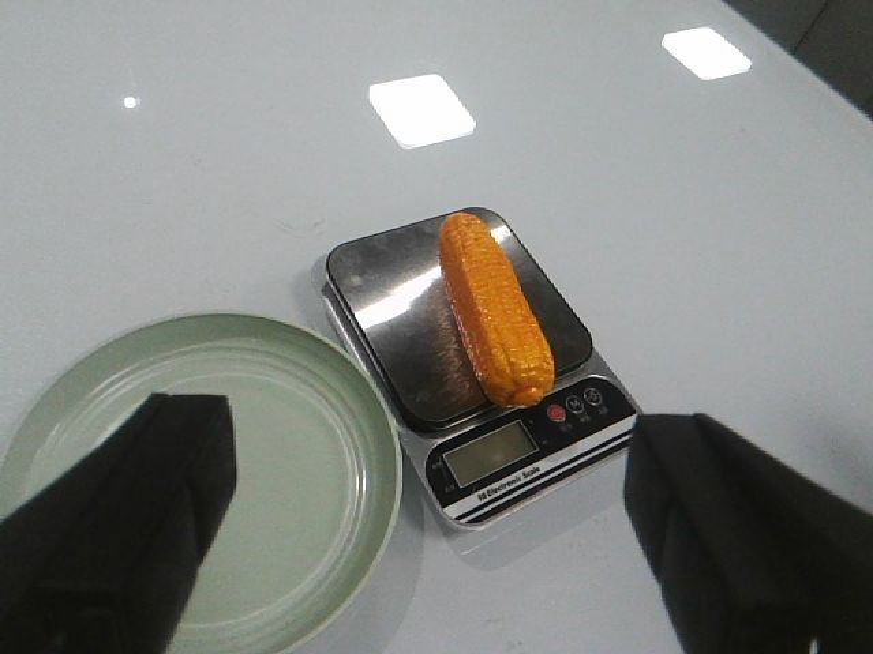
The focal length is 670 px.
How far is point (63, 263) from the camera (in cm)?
44.0
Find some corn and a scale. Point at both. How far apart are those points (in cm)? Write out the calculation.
Corn: pixel (508, 348), depth ≈ 36.4 cm
Scale: pixel (483, 457), depth ≈ 38.1 cm
Offset across the image ≈ 6.4 cm
Depth offset = 38.1 - 36.4 = 1.7 cm
Straight-line distance = √(offset across the image² + depth offset²) = √(6.4² + 1.7²) = 6.6 cm
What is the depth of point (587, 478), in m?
0.410
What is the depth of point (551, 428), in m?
0.400
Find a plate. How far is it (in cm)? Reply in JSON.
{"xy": [307, 525], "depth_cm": 35.4}
